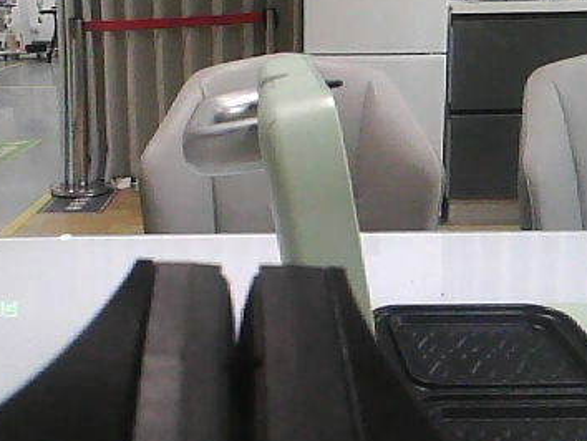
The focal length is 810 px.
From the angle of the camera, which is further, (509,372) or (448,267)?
(448,267)

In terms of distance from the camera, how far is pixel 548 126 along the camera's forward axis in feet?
4.405

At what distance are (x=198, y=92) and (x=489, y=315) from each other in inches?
34.35

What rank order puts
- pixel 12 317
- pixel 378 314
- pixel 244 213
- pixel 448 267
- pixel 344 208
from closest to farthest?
pixel 344 208 < pixel 378 314 < pixel 12 317 < pixel 448 267 < pixel 244 213

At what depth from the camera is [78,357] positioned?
0.088 meters

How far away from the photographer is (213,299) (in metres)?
0.105

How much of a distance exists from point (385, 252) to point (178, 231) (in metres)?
0.513

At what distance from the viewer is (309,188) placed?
31.4 cm

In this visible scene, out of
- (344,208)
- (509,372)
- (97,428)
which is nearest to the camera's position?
(97,428)

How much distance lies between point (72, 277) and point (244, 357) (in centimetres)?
76.0

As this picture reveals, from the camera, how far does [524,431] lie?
0.453m

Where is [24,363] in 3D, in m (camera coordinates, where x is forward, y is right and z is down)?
(0.646, -0.212, 0.113)

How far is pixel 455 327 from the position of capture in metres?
0.569

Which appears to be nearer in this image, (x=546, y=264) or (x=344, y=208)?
(x=344, y=208)

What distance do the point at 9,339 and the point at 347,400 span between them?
655 mm

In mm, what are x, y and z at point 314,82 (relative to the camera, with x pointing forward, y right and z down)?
(361, 9, -62)

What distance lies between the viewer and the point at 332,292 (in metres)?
0.107

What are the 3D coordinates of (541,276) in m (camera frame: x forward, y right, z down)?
(0.829, 0.242, 0.053)

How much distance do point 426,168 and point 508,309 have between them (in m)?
0.714

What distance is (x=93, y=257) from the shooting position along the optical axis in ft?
2.892

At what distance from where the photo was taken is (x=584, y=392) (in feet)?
1.586

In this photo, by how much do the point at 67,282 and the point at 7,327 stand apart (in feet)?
0.345

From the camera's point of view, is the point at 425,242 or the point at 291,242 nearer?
the point at 291,242
